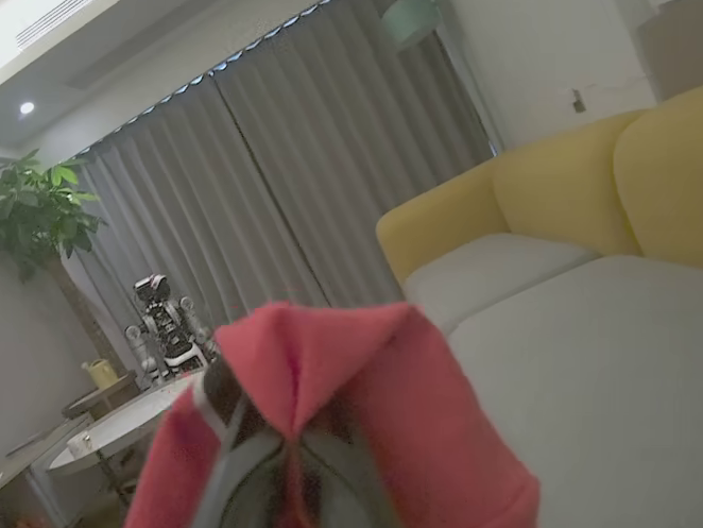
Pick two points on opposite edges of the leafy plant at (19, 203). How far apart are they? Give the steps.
True size ≈ 59.3 cm
Edge pixels: (2, 166), (48, 263)
Size in pixels = √((48 − 2)² + (263 − 166)²) = 107 px
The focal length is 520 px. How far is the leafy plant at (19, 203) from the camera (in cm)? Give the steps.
Depth = focal length × true size / size in pixels = 520 × 59.3 / 107 = 288.2 cm
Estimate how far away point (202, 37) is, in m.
3.317
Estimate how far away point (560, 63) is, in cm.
195.6
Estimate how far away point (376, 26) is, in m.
3.156
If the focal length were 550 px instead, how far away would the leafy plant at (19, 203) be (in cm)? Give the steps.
Depth = focal length × true size / size in pixels = 550 × 59.3 / 107 = 304.8 cm
